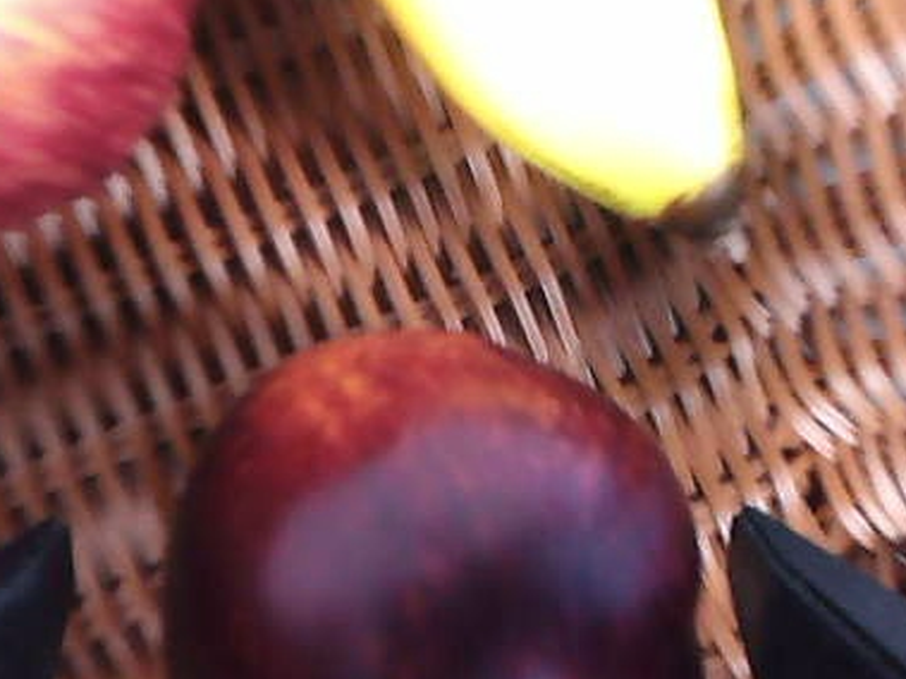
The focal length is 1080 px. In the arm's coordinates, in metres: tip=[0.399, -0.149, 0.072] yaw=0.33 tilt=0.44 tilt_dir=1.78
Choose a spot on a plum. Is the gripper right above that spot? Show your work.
Plum: at (436, 594)
Spot straight below the gripper: (414, 544)
Offset right in the image ~ 0.001 m
Offset up in the image ~ -0.001 m
Image right, in the arm's axes = (cos(yaw), sin(yaw)) = (cos(0.33), sin(0.33)) = (0.946, 0.324)
Image up, in the arm's axes = (-sin(yaw), cos(yaw)) = (-0.324, 0.946)
Move = offset right * image right + offset up * image up = 0.001 * (0.946, 0.324) + (-0.001) * (-0.324, 0.946) = (0.001, -0.001) m
Goal = tip + move = (0.399, -0.149) + (0.001, -0.001) = (0.400, -0.150) m
Distance to move = sqrt(0.001**2 + (-0.001)**2) = 0.001 m
Lined up (within 0.02 m)? 0.001 < 0.02, so yes
